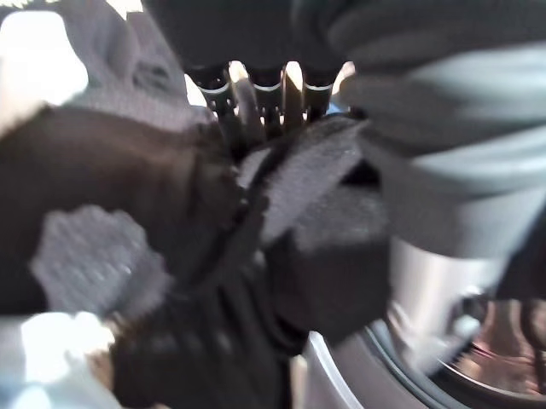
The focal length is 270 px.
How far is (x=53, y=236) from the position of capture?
10.7 cm

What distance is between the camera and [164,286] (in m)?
0.096

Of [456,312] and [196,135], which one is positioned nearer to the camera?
[456,312]

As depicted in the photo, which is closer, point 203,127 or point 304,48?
point 304,48

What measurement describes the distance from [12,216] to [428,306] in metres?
0.144

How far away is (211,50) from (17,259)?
3.90 inches

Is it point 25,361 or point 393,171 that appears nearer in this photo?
point 393,171

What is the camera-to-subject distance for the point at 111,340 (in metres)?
0.108

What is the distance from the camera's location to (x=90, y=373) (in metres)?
0.133

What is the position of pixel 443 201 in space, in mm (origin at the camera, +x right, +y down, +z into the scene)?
(36, -4, 58)

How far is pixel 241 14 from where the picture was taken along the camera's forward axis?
6.4 centimetres

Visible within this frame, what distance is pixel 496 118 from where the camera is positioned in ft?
0.154

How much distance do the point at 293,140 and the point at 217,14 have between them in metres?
0.064

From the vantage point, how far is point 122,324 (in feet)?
0.349

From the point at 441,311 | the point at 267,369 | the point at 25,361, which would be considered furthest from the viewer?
the point at 267,369

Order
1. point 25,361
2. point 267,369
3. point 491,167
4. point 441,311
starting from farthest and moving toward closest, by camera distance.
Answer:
point 267,369 → point 25,361 → point 441,311 → point 491,167

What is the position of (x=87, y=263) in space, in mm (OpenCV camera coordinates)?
(-72, 16, 100)

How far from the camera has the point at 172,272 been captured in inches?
3.97

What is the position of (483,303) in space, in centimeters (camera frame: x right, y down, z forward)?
(6.1, 2.5, 7.9)

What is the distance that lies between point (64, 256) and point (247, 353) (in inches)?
3.67

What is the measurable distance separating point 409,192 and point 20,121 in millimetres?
145

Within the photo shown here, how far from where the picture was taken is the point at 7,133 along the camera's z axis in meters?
0.103

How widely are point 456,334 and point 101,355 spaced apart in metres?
0.133
